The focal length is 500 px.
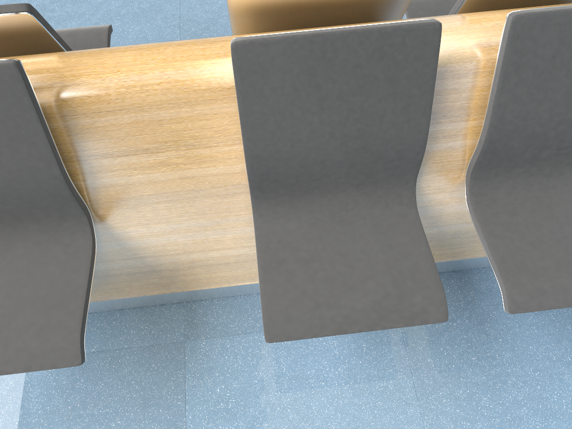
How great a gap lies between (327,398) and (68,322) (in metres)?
0.82

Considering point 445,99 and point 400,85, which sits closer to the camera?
point 400,85

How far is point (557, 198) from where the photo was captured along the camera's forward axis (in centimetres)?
149

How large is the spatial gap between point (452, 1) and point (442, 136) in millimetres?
788

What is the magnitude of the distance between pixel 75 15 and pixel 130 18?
289 mm

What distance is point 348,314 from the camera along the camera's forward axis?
1.30 meters

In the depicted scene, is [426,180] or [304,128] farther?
[426,180]

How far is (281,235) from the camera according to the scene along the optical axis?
145 centimetres

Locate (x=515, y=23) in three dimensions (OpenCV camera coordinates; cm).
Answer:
(54, -44, 115)

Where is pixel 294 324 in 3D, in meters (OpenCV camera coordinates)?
(0.02, 0.29, 1.30)

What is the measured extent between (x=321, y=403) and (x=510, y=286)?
685mm

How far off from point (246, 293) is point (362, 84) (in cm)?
88

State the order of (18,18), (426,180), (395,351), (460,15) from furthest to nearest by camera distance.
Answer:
(395,351) → (426,180) → (460,15) → (18,18)

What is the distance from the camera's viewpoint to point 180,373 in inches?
64.4

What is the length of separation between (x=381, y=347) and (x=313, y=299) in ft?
1.56

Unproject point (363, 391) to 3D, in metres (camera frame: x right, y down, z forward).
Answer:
(0.25, 0.57, 1.60)

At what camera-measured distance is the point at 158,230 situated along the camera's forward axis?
153 centimetres

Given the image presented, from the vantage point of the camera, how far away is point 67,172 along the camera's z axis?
131 centimetres

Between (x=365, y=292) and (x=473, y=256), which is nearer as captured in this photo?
(x=365, y=292)

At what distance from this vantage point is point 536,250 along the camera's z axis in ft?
4.55

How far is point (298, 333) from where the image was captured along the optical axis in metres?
1.30

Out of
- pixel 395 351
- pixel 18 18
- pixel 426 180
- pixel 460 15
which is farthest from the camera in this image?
pixel 395 351

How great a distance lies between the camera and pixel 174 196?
1.45 meters
